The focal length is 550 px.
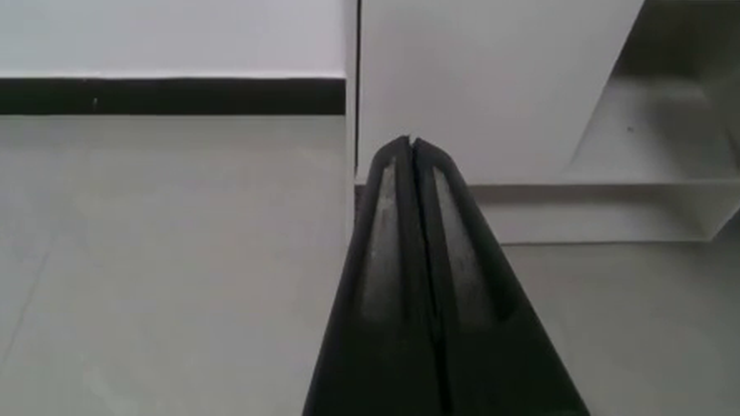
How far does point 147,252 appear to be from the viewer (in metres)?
0.67

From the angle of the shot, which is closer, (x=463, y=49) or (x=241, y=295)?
(x=463, y=49)

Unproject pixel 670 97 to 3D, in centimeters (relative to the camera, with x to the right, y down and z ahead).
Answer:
(37.5, -13.8, 66.8)

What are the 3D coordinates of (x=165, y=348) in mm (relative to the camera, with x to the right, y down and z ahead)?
(-226, 154, 601)

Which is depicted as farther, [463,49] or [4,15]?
[4,15]

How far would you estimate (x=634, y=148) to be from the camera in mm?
630

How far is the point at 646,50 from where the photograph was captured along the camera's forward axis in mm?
709

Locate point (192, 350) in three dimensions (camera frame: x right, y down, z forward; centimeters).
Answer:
(-19.7, 15.6, 60.1)

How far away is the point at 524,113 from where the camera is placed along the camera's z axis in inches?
20.10

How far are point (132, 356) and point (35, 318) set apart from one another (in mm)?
126

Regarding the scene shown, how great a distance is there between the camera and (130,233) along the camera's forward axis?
67.7 centimetres

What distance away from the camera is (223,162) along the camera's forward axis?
2.428 feet

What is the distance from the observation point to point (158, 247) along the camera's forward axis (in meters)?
0.67

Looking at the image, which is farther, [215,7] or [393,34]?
[215,7]

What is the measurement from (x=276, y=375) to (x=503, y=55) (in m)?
0.40

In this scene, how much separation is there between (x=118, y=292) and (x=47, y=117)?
309 millimetres

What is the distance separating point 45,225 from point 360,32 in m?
0.50

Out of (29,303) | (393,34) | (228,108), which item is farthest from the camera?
(228,108)

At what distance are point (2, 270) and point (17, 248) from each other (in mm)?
30

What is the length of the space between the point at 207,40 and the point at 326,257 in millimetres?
322

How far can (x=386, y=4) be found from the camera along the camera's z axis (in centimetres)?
40.7

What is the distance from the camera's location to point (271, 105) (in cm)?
77.4

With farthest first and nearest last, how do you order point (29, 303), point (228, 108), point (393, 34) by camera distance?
point (228, 108)
point (29, 303)
point (393, 34)
